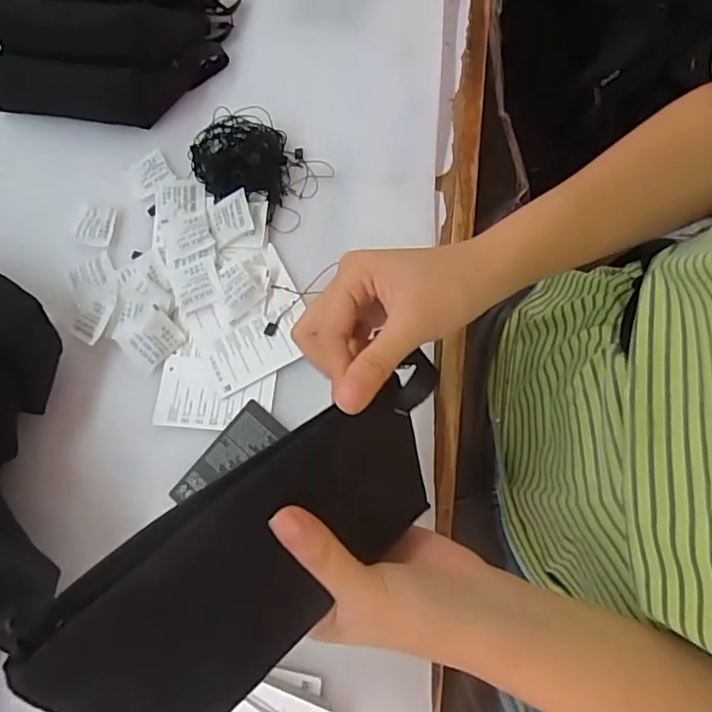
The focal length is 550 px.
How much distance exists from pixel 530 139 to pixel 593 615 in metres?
0.623

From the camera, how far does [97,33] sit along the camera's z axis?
0.441m

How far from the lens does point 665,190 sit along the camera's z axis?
32.6cm

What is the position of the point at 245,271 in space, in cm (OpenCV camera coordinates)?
(-8.8, -6.8, 42.8)

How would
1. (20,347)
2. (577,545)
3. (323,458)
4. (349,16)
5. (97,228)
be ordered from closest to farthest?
(323,458) → (577,545) → (20,347) → (97,228) → (349,16)

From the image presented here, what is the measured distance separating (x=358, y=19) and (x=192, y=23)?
0.161m

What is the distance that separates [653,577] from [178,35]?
532 millimetres

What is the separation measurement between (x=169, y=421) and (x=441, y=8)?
0.462 m

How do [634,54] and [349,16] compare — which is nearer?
[349,16]

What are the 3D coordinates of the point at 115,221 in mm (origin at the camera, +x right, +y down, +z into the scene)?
(-207, -116, 457)

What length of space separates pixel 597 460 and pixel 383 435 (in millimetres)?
141

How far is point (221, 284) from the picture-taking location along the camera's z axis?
0.428 m

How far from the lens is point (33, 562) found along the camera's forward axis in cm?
33.9

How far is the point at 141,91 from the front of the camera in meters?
0.462

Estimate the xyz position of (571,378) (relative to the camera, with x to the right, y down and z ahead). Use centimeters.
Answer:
(14.2, 1.4, 37.0)

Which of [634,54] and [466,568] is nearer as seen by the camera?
[466,568]

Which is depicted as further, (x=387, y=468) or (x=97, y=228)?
(x=97, y=228)

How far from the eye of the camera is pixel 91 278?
446mm

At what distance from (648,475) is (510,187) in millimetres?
441

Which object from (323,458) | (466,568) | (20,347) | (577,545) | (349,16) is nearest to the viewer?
(323,458)

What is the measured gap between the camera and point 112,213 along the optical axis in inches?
17.99

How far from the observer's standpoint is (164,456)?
0.409 m

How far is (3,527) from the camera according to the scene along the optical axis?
33.5 cm
